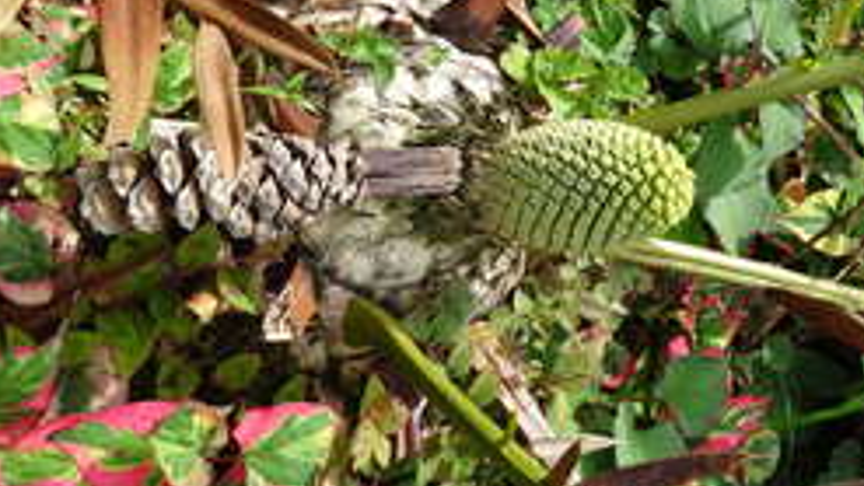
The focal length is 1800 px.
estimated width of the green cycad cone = 7.3cm
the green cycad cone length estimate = 11.9cm
